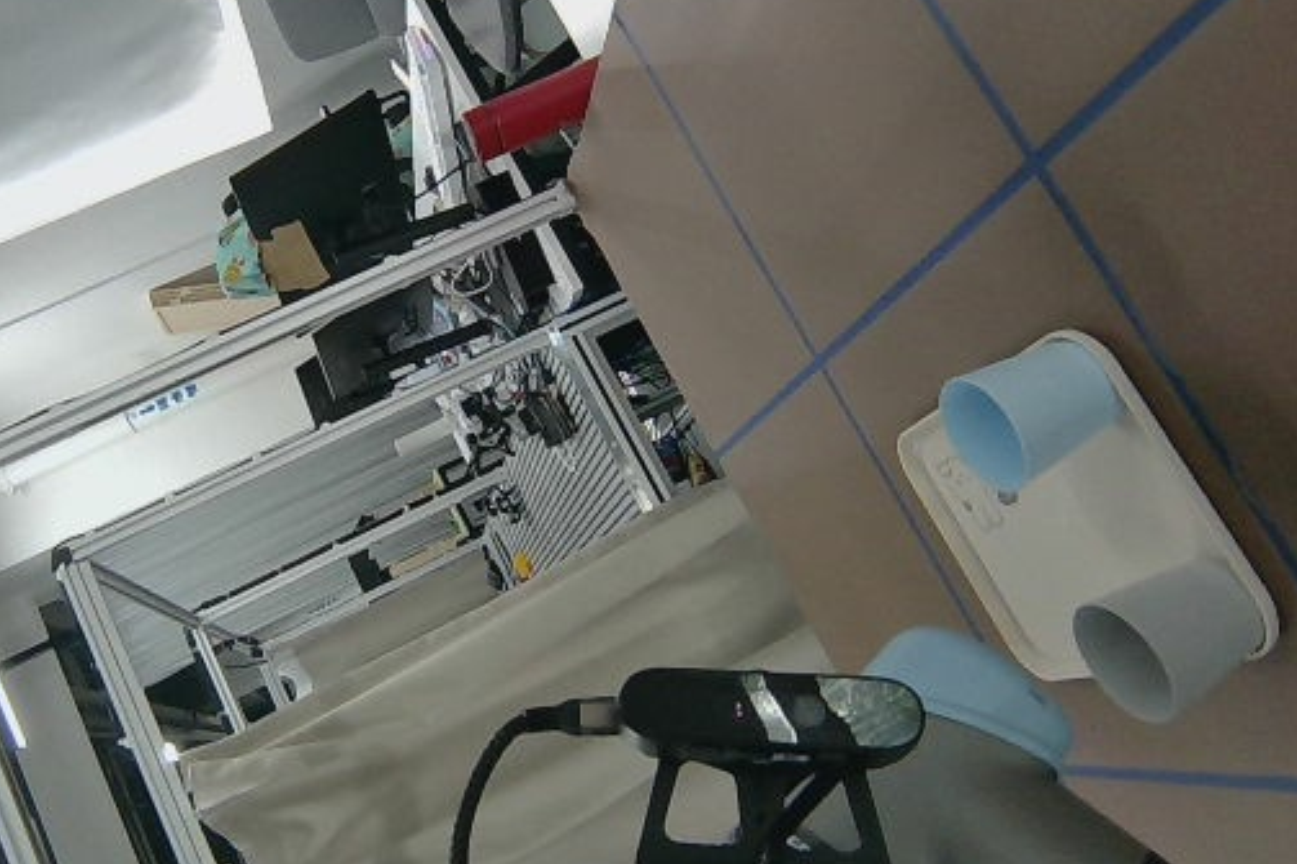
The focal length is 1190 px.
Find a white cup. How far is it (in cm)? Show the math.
Pixel: (1182, 628)
Endpoints: (1096, 677), (1250, 600)
Size in the image = sqrt((1250 - 1096)^2 + (677 - 600)^2) = 172 px
Real size: about 9.5 cm
Depth = focal length * real size / size in the image = 1190 * 9.5 / 172 = 65.7 cm
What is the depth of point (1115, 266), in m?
0.68
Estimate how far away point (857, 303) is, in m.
0.98
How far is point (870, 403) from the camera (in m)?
1.04
